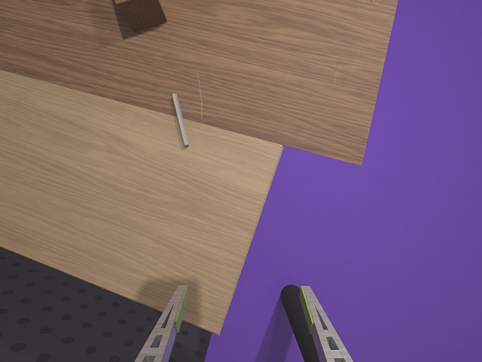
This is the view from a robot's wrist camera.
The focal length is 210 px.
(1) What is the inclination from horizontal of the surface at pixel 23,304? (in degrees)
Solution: 90 deg
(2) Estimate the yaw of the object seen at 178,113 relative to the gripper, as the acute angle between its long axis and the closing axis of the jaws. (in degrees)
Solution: 75 deg
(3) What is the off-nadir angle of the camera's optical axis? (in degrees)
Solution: 7 deg
